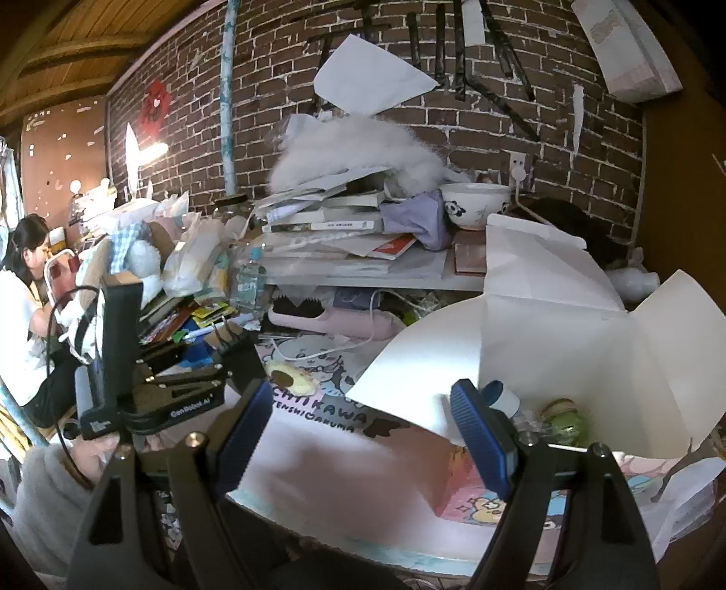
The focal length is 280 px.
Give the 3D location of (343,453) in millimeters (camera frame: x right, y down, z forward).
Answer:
(-19, 143, 246)

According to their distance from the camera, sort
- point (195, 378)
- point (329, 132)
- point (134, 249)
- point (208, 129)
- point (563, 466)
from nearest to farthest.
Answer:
point (563, 466) → point (195, 378) → point (134, 249) → point (329, 132) → point (208, 129)

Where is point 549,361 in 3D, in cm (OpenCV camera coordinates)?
(18.0, 5.2, 22.0)

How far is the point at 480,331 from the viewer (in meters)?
0.18

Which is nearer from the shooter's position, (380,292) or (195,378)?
(195,378)

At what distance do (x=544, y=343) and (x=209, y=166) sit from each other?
42.35 inches

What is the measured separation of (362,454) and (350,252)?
0.913 ft

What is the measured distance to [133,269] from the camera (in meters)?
0.34

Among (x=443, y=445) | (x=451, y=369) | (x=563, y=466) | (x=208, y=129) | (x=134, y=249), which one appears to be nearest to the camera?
(x=563, y=466)

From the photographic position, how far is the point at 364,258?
40.9 cm

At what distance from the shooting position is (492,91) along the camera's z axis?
444 mm

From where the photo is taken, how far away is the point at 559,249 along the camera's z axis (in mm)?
254

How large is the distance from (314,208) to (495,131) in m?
0.46

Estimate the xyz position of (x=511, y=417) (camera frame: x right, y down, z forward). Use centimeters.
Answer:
(14.9, 11.0, 23.4)

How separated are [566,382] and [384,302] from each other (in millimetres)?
290

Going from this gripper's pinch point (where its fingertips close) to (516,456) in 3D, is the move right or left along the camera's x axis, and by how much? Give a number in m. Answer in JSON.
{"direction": "right", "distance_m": 0.045}

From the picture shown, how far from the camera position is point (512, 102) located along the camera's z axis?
17.32 inches

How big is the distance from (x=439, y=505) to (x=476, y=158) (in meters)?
0.66

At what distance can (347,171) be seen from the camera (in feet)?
1.57

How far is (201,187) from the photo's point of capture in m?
0.86

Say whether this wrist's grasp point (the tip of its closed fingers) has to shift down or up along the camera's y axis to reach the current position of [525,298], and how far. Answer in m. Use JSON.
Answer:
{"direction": "up", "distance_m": 0.044}

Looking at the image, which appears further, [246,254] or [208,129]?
[208,129]

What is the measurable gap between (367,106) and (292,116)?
18.4cm

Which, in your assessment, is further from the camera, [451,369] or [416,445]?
[416,445]

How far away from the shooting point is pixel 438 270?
1.199 ft

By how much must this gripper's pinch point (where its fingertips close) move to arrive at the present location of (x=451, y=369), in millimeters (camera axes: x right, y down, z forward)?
(51, 0, 26)

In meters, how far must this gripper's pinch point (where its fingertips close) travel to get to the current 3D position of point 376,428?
0.17
